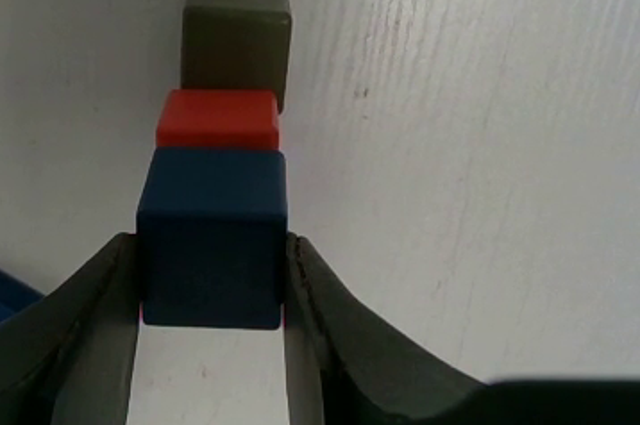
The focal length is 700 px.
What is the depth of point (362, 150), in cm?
23.2
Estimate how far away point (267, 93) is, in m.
0.187
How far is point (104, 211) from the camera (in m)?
0.244
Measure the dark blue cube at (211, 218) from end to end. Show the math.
Physical size ~ 4.0 cm
Opposite edges: (211, 149), (211, 325)
Size in pixels = 325 - 149 = 176 px
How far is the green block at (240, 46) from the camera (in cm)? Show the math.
Physical size ~ 2.8 cm
Opposite edges: (183, 41), (288, 51)
Size in pixels = sqrt((288 - 183)**2 + (51 - 41)**2) = 105 px
Depth = focal length * physical size / size in pixels = 700 * 2.8 / 105 = 18.7 cm
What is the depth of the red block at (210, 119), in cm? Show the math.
Physical size ~ 2.9 cm
Opposite edges: (160, 119), (277, 119)
Size in pixels = 277 - 160 = 117 px
Depth = focal length * physical size / size in pixels = 700 * 2.9 / 117 = 17.4 cm
